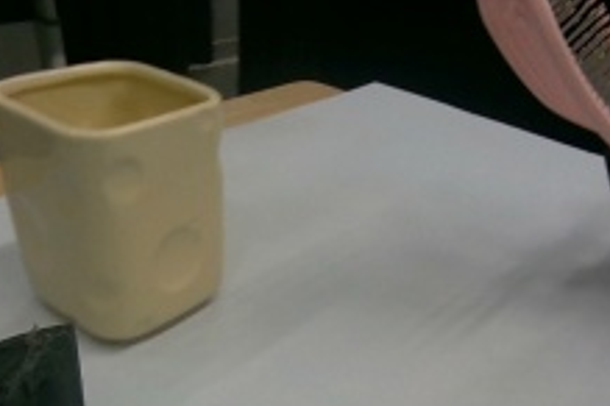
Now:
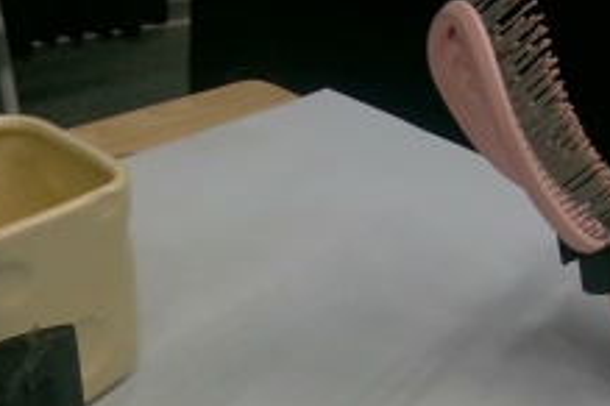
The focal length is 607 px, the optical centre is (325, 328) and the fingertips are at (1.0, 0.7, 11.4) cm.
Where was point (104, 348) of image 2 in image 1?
[195, 264]
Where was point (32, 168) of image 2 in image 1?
[132, 109]
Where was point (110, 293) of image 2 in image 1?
[203, 206]
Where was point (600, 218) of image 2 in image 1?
out of view
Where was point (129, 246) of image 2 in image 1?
[220, 165]
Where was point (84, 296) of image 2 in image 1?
[182, 204]
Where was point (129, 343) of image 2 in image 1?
[216, 262]
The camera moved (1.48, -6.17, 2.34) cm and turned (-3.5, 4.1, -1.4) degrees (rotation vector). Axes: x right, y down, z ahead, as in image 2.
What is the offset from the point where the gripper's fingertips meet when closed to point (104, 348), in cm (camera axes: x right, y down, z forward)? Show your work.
Same point in image 1: (195, 264)
Lens distortion: small
Corrected for the turn = (195, 264) rotated by (3.5, -4.1, 1.4) degrees = (150, 221)
Parallax in y = 221 − 348 = -127 px
Pixels from centre = 221 − 328 = -107 px
Depth = (focal length × move down − pixels from centre × move ahead) / parallax = (607 × (-6.17) − (-107) × 2.34) / (-127) = (-3745.19 − (-250.38)) / (-127) = -3494.81 / (-127) = 27.5 cm
Right of the camera = (x − centre x) × depth / focal length = (104 − 325) × 27.5 / 607 = -10.0 cm
Down from the camera = (y − centre y) × depth / focal length = (348 − 328) × 27.5 / 607 = 0.9 cm
Offset = (right, down, depth) − fingertips = (-10.0, 0.9, 27.5) − (1.0, 0.7, 11.4) = (-11.0, 0.2, 16.1) cm
Between the fingers? no
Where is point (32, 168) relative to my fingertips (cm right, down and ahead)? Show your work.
Same point in image 1: (132, 109)
Lens distortion: small
Corrected for the turn = (132, 109) rotated by (3.5, -4.1, 1.4) degrees = (84, 54)
Parallax in y = 54 − 168 = -114 px
Pixels from centre = 54 − 328 = -274 px
Depth = (focal length × move down − pixels from centre × move ahead) / parallax = (607 × (-6.17) − (-274) × 2.34) / (-114) = (-3745.19 − (-641.16)) / (-114) = -3104.03 / (-114) = 27.2 cm
Right of the camera ≈ -13.3 cm
Down from the camera ≈ -7.3 cm
Offset = (right, down, depth) − fingertips = (-13.3, -7.3, 27.2) − (1.0, 0.7, 11.4) = (-14.3, -8.0, 15.8) cm
Between the fingers? no
